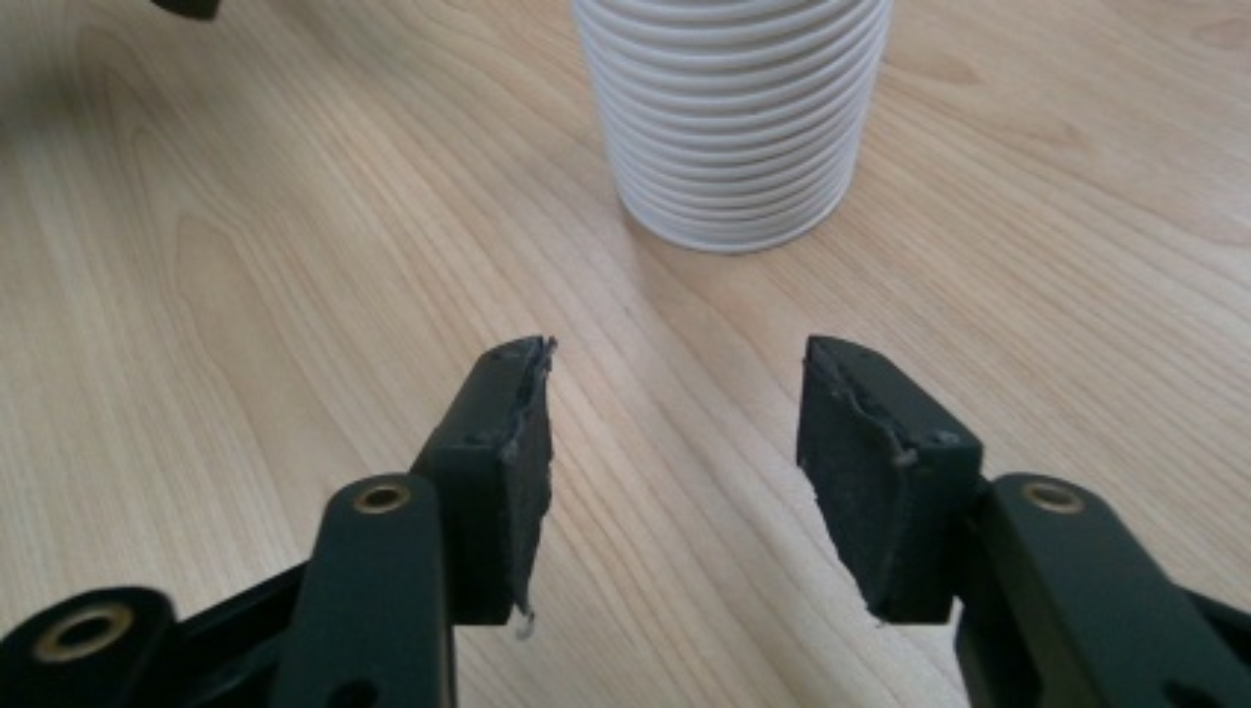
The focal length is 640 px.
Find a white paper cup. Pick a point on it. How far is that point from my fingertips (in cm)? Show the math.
Where the fingertips would meet: pixel (675, 390), depth: about 11.2 cm
White paper cup: pixel (733, 81), depth: about 12.9 cm
Forward = object depth - fingertip depth = 12.9 - 11.2 = 1.7 cm
Right of the fingertips: about 1.3 cm
Down from the fingertips: about -6.1 cm
Total distance = sqrt(forward^2 + right^2 + down^2) = sqrt(1.7^2 + 1.3^2 + (-6.1)^2) = 6.5 cm
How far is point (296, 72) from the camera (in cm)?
25.0
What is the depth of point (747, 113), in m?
0.136
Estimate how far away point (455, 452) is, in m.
0.071
